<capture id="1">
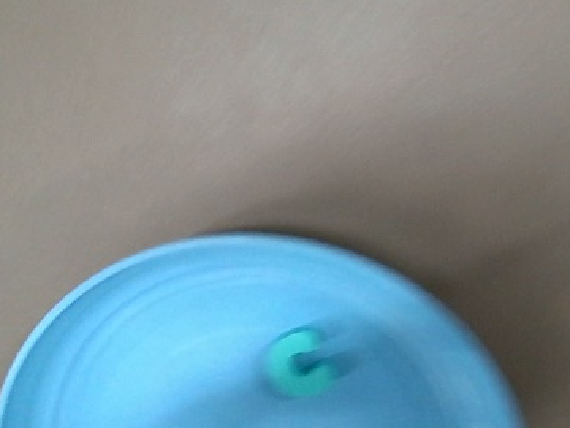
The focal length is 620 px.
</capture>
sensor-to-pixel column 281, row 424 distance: 9.2 inches.
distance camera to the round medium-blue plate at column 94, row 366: 9.3 inches.
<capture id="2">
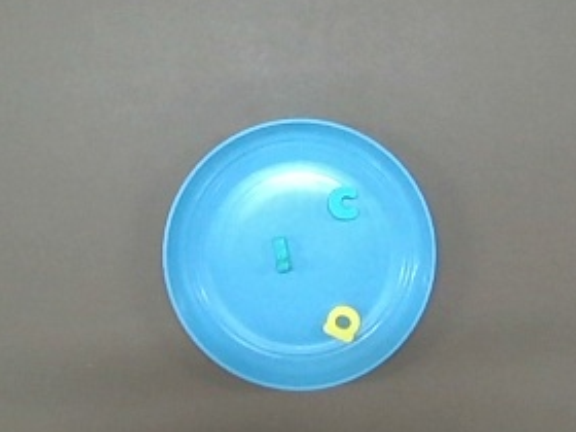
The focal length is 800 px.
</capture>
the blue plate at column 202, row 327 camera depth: 23.1 inches.
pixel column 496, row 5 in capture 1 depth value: 8.3 inches.
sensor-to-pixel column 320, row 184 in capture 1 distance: 8.9 inches.
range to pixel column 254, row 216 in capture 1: 9.0 inches.
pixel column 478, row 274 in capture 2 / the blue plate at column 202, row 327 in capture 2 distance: 8.3 inches.
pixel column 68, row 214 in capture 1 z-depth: 9.3 inches.
